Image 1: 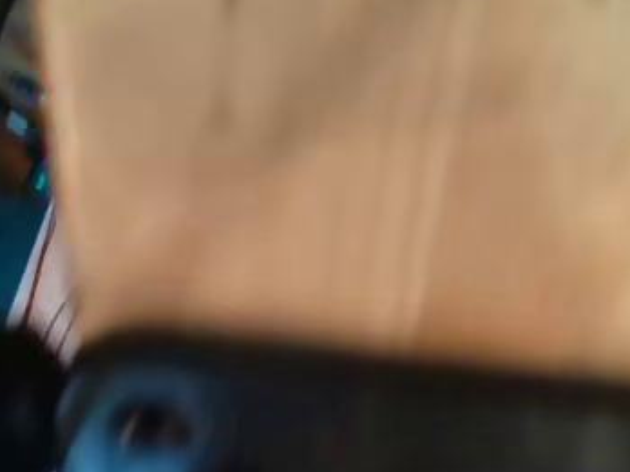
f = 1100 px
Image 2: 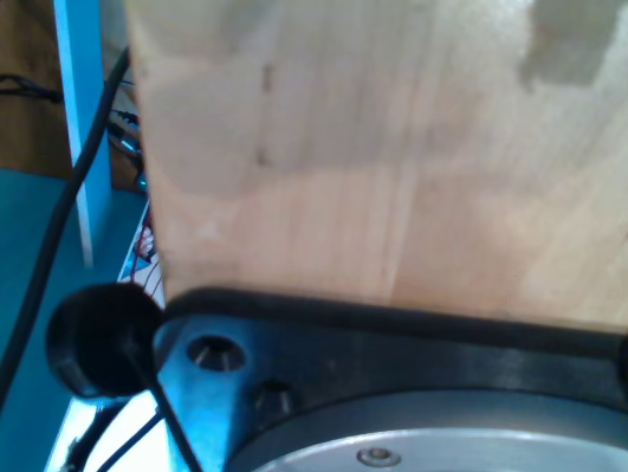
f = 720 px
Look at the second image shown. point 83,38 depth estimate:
1.07 m.
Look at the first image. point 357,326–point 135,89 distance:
0.04 m.
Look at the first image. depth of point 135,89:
0.12 m.
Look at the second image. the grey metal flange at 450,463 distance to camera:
0.14 m.
